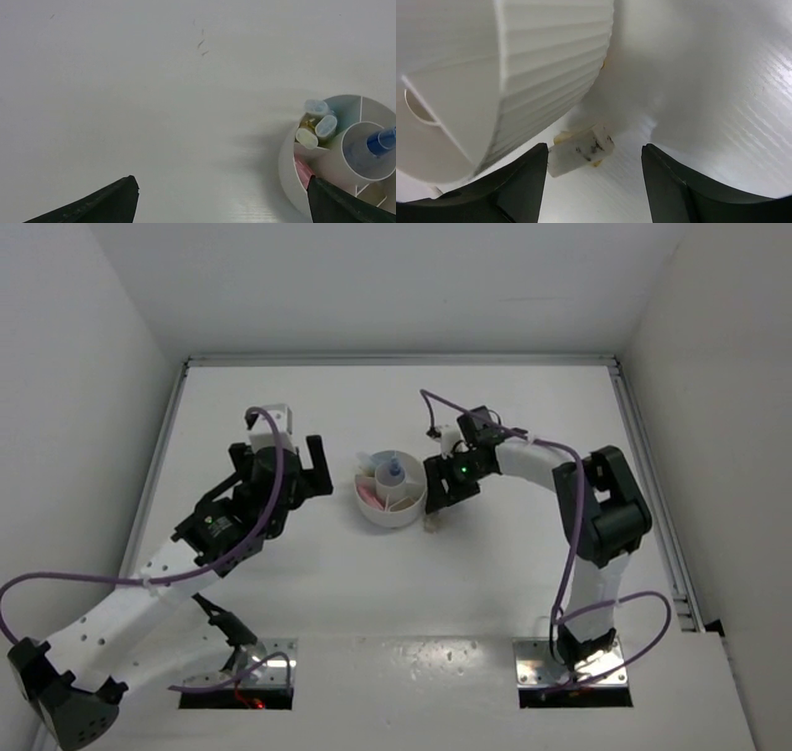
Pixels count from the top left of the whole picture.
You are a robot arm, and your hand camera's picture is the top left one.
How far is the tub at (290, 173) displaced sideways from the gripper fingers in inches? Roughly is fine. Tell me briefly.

Something like 3 inches right.

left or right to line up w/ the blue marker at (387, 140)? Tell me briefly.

From what I can see, right.

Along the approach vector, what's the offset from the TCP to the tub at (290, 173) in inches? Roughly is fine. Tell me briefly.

Close to 4 inches.

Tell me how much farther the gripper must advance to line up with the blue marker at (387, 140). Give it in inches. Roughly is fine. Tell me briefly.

4 inches more.

